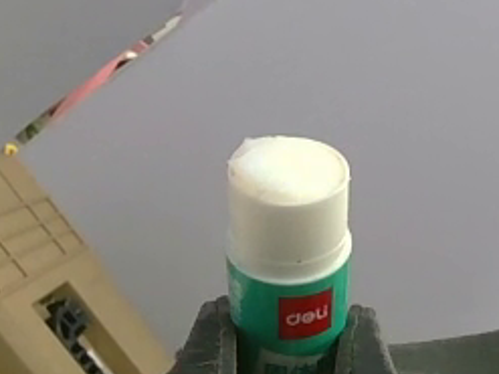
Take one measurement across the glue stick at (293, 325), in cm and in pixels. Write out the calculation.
Real span ≈ 1.8 cm
Opposite edges: (235, 325), (344, 325)
Apparent span = 344 − 235 = 109 px
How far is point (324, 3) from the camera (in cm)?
85.3
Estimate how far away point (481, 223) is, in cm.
79.6
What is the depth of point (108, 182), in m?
0.891
